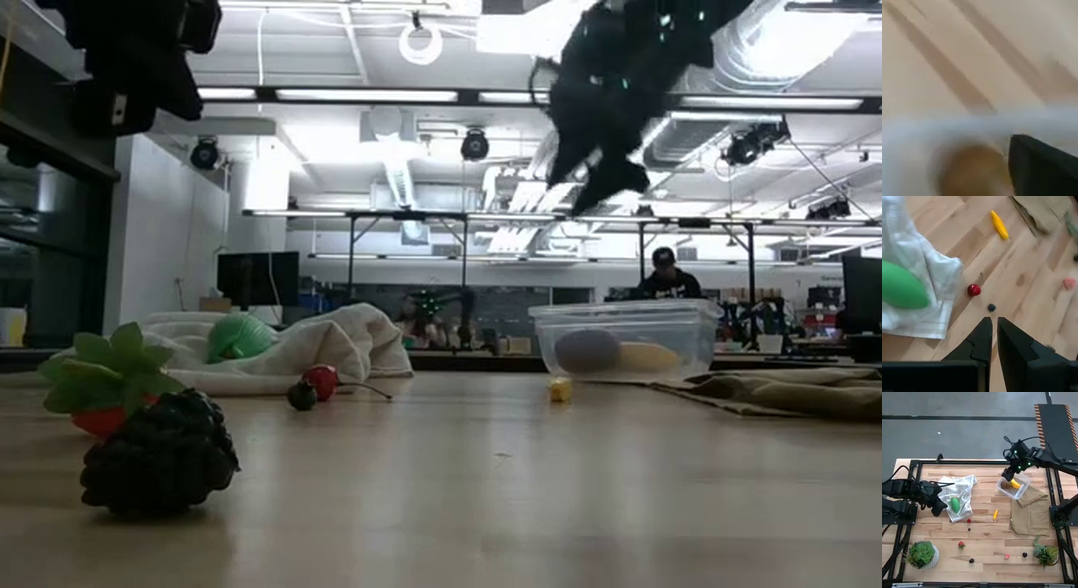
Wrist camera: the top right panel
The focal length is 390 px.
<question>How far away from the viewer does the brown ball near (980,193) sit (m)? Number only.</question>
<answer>0.24</answer>
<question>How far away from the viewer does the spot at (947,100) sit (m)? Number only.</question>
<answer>0.30</answer>
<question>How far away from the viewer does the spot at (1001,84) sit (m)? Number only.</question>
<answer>0.30</answer>
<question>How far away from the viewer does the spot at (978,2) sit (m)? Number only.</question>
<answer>0.31</answer>
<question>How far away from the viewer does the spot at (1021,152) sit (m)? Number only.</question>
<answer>0.10</answer>
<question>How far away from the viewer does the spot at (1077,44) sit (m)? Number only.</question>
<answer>0.30</answer>
